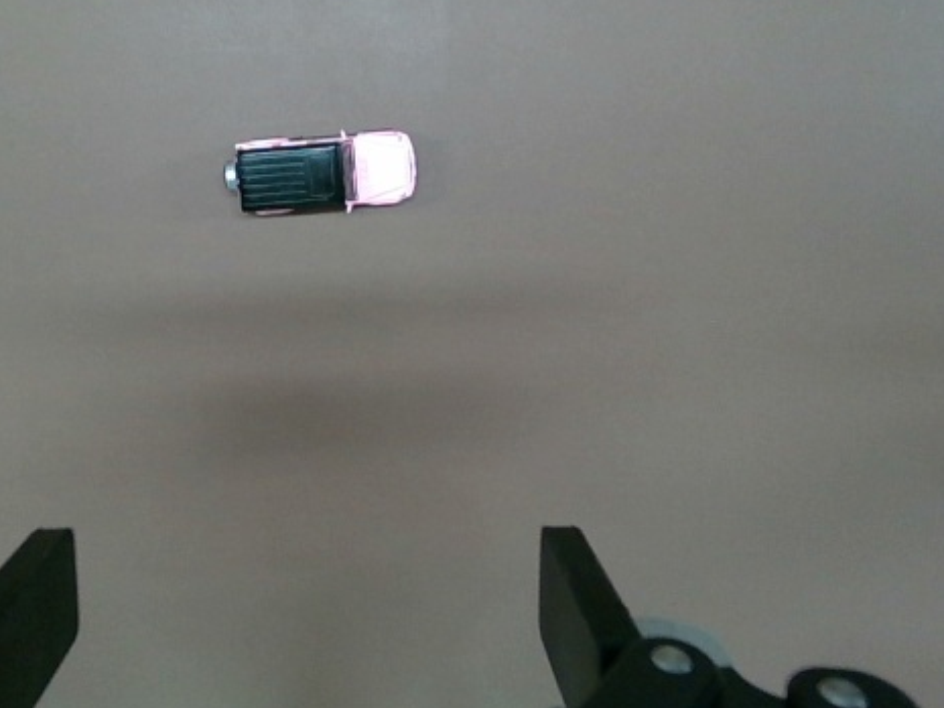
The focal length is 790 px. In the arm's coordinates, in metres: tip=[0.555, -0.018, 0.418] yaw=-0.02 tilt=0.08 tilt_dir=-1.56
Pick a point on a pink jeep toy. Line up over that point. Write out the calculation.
Pink jeep toy: pixel (323, 173)
Going straight down, the gripper lands at: (344, 231)
Offset right in the image ≈ -0.012 m
Offset up in the image ≈ 0.045 m
Image right, in the arm's axes = (cos(yaw), sin(yaw)) = (cos(-0.02), sin(-0.02)) = (1.000, -0.020)
Image up, in the arm's axes = (-sin(yaw), cos(yaw)) = (0.020, 1.000)
Move = offset right * image right + offset up * image up = -0.012 * (1.000, -0.020) + 0.045 * (0.020, 1.000) = (-0.011, 0.045) m
Target = tip + move = (0.555, -0.018) + (-0.011, 0.045) = (0.544, 0.027) m
Length of the move = sqrt((-0.011)^2 + 0.045^2) = 0.046 m
Lined up before moving (within 0.02 m)? 0.046 >= 0.02, so no
